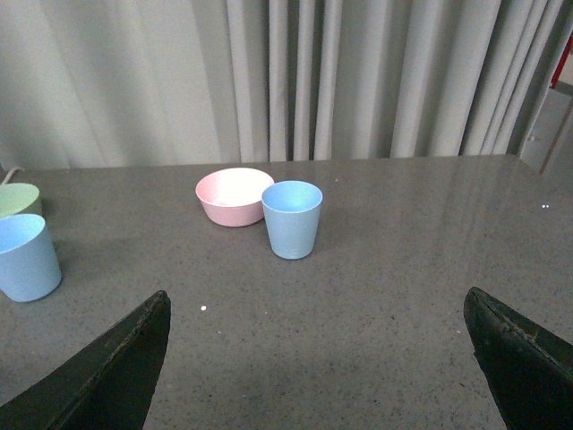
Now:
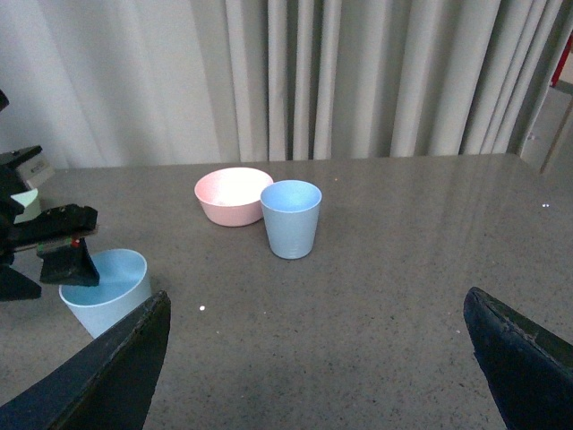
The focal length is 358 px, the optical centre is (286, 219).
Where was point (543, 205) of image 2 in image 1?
[543, 206]
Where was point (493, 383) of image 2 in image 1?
on the gripper
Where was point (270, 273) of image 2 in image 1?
[271, 273]
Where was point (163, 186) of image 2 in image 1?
[164, 186]
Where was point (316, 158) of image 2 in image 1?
[317, 158]
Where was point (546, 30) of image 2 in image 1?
[546, 32]
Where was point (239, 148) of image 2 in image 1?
[240, 148]
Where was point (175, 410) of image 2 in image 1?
[177, 410]
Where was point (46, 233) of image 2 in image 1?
moved
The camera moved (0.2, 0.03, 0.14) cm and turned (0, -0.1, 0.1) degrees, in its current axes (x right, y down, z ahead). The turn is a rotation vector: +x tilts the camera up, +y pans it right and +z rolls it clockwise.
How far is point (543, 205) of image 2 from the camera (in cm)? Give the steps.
In image 1: (543, 206)
Lens distortion: small
Without the rotation = (543, 206) rotated by (0, 0.1, -0.1) degrees = (544, 206)
Shift in x = 544 - 543 = 1 px, too small to triangulate
Estimated depth ≈ 56.9 cm
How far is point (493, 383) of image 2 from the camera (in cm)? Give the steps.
In image 1: it moves with the camera, so can't triangulate
Estimated depth ≈ 8.8 cm
